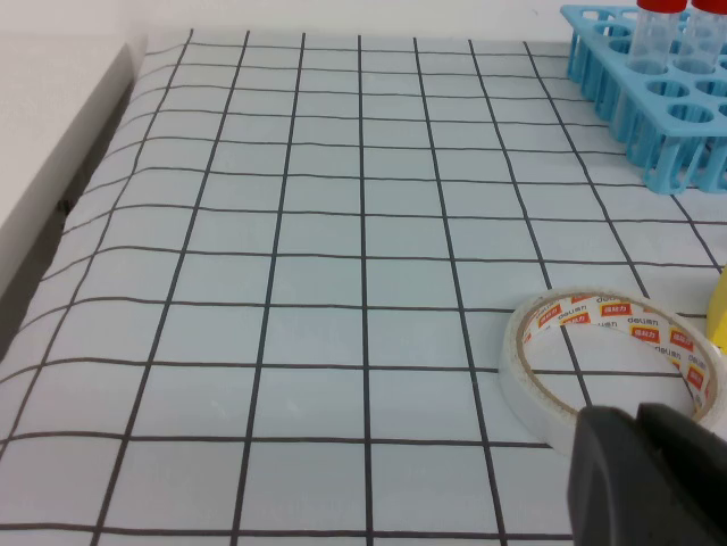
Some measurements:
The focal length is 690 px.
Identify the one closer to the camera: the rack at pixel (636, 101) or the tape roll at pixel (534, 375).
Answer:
The tape roll.
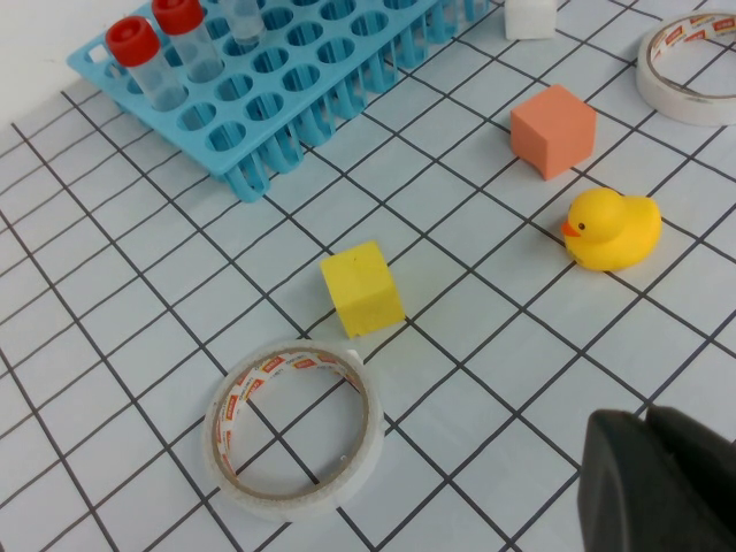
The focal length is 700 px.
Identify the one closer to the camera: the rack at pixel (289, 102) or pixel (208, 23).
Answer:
The rack at pixel (289, 102).
